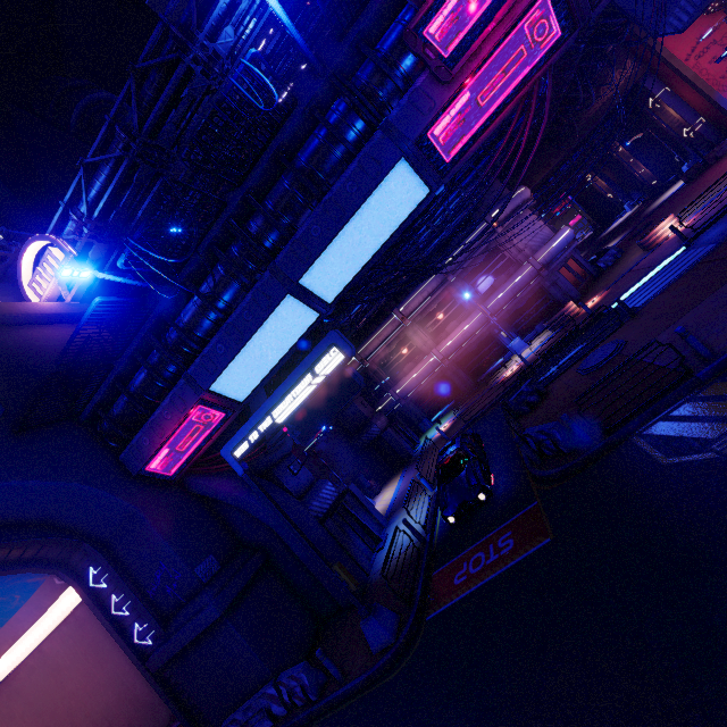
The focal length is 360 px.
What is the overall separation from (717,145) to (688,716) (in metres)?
40.9

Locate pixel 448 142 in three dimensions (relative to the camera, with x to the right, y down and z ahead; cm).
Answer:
(231, -604, 993)

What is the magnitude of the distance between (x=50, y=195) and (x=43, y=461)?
127 ft

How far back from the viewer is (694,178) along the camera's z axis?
99.7 ft

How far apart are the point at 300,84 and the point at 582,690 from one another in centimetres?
1431

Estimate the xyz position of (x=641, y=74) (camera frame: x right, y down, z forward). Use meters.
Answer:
(23.21, -24.16, 30.38)

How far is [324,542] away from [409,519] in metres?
4.31

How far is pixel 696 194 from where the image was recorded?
25125 mm

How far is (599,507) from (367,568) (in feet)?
33.7

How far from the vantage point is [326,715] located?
32.8 ft

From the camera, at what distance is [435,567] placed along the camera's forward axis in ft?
39.1

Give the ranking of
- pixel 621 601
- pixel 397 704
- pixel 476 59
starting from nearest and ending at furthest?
1. pixel 621 601
2. pixel 397 704
3. pixel 476 59

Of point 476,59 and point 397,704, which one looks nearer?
point 397,704

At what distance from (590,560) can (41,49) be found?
6736 centimetres

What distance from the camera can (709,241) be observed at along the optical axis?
54.9ft

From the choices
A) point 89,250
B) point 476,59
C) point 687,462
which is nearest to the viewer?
point 687,462

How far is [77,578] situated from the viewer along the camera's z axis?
14.6 m

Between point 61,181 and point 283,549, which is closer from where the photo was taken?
point 283,549

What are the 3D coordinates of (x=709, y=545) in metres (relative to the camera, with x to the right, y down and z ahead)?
(5.54, 2.92, 5.82)

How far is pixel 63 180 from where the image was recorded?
120 feet

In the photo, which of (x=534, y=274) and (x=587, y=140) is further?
(x=587, y=140)

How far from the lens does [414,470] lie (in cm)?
2362

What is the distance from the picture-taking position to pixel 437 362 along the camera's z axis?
29.9 meters
